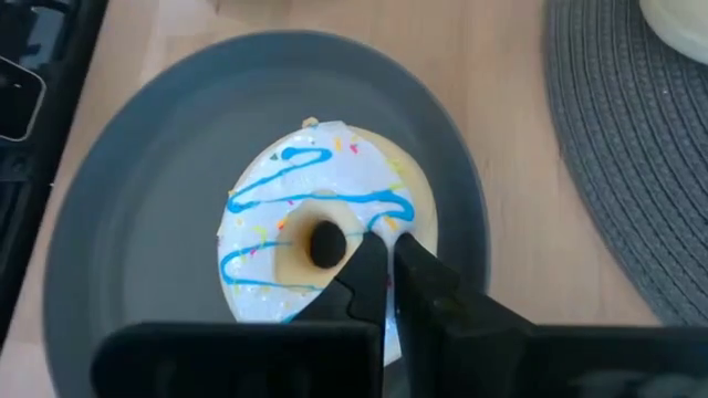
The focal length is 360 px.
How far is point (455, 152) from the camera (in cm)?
13.5
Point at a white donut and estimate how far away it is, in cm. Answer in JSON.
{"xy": [323, 176], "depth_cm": 11.5}
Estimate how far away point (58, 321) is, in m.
0.164
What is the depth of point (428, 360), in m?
0.071
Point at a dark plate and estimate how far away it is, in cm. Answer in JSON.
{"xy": [134, 274], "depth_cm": 17.6}
